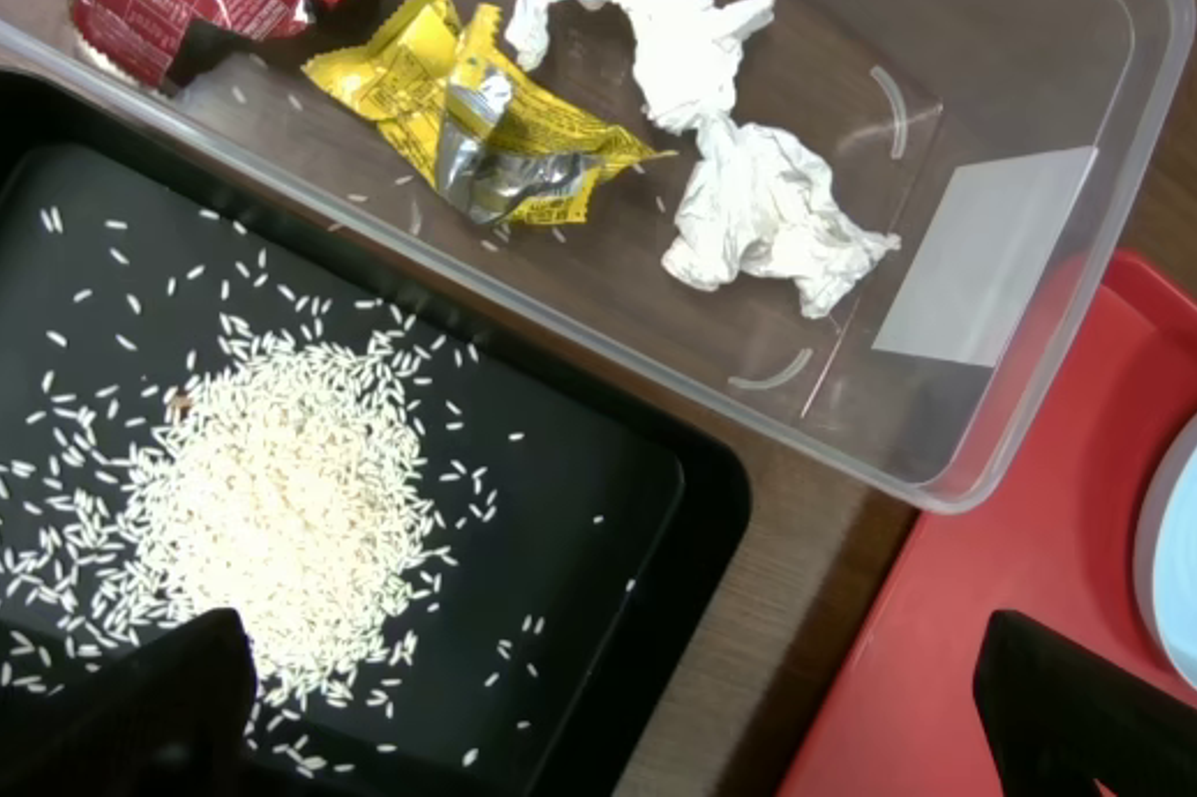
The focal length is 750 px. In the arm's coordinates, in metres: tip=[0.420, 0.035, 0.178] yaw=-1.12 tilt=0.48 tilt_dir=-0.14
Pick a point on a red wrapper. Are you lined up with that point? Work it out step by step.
Red wrapper: at (139, 3)
Where the gripper would land: (476, 446)
Error right in the image ≈ -0.098 m
Error up in the image ≈ 0.135 m
Image right, in the arm's axes = (cos(yaw), sin(yaw)) = (cos(-1.12), sin(-1.12)) = (0.436, -0.900)
Image up, in the arm's axes = (-sin(yaw), cos(yaw)) = (0.900, 0.436)
Move = error right · image right + error up · image up = -0.098 · (0.436, -0.900) + 0.135 · (0.900, 0.436) = (0.079, 0.147) m
Target = tip + move = (0.420, 0.035) + (0.079, 0.147) = (0.499, 0.182) m
Distance to move = √(0.079² + 0.147²) = 0.167 m
Lined up (within 0.02 m)? 0.167 ≥ 0.02, so no
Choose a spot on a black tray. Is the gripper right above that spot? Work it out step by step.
Black tray: at (1, 149)
Where the gripper would land: (476, 446)
Error right in the image ≈ -0.140 m
Error up in the image ≈ 0.094 m
Image right, in the arm's axes = (cos(yaw), sin(yaw)) = (cos(-1.12), sin(-1.12)) = (0.436, -0.900)
Image up, in the arm's axes = (-sin(yaw), cos(yaw)) = (0.900, 0.436)
Move = error right · image right + error up · image up = -0.140 · (0.436, -0.900) + 0.094 · (0.900, 0.436) = (0.024, 0.167) m
Target = tip + move = (0.420, 0.035) + (0.024, 0.167) = (0.444, 0.202) m
Distance to move = √(0.024² + 0.167²) = 0.169 m
Lined up (within 0.02 m)? 0.169 ≥ 0.02, so no
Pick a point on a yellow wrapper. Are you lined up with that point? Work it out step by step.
Yellow wrapper: at (518, 162)
Where the gripper would land: (476, 446)
Error right in the image ≈ 0.010 m
Error up in the image ≈ 0.095 m
Image right, in the arm's axes = (cos(yaw), sin(yaw)) = (cos(-1.12), sin(-1.12)) = (0.436, -0.900)
Image up, in the arm's axes = (-sin(yaw), cos(yaw)) = (0.900, 0.436)
Move = error right · image right + error up · image up = 0.010 · (0.436, -0.900) + 0.095 · (0.900, 0.436) = (0.090, 0.032) m
Target = tip + move = (0.420, 0.035) + (0.090, 0.032) = (0.510, 0.067) m
Distance to move = √(0.090² + 0.032²) = 0.096 m
Lined up (within 0.02 m)? 0.096 ≥ 0.02, so no
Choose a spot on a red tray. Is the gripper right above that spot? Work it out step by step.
Red tray: at (1031, 555)
Where the gripper would land: (476, 446)
Error right in the image ≈ 0.259 m
Error up in the image ≈ -0.062 m
Image right, in the arm's axes = (cos(yaw), sin(yaw)) = (cos(-1.12), sin(-1.12)) = (0.436, -0.900)
Image up, in the arm's axes = (-sin(yaw), cos(yaw)) = (0.900, 0.436)
Move = error right · image right + error up · image up = 0.259 · (0.436, -0.900) + (-0.062) · (0.900, 0.436) = (0.057, -0.260) m
Target = tip + move = (0.420, 0.035) + (0.057, -0.260) = (0.477, -0.225) m
Distance to move = √(0.057² + (-0.260)²) = 0.266 m
Lined up (within 0.02 m)? 0.266 ≥ 0.02, so no
